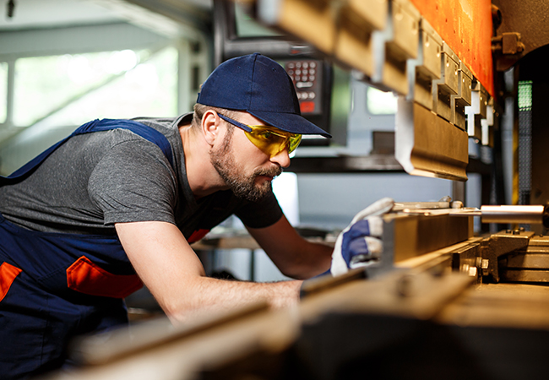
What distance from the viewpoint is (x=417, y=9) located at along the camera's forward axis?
0.79m

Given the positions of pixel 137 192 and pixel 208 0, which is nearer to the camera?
pixel 137 192

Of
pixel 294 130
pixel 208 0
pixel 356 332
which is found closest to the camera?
pixel 356 332

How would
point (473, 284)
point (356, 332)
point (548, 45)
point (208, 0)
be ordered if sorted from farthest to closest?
1. point (208, 0)
2. point (548, 45)
3. point (473, 284)
4. point (356, 332)

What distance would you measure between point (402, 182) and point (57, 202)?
9.20ft

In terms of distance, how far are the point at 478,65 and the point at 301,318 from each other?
1.13 m

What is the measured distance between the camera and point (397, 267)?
0.70 meters

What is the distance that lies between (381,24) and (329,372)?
1.49ft

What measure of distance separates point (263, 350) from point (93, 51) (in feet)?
14.0

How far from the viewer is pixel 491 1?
156cm

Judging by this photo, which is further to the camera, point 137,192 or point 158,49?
point 158,49

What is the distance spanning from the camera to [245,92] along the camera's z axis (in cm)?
130

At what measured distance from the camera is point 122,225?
108 cm

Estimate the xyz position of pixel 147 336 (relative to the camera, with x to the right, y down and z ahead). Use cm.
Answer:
(-10, 12, 39)

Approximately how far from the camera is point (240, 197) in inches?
57.7

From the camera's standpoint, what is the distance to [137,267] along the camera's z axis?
1.07m

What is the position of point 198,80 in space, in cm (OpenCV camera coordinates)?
(-64, -91, 397)

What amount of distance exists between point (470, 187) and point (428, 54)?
284 centimetres

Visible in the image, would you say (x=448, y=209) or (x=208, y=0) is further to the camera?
(x=208, y=0)

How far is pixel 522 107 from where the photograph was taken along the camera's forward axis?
1.82 meters

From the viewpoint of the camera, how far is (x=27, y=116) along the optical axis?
4.34 m

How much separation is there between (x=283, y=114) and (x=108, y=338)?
87 cm

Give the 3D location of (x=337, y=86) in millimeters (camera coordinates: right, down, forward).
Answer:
(310, -509, 2352)
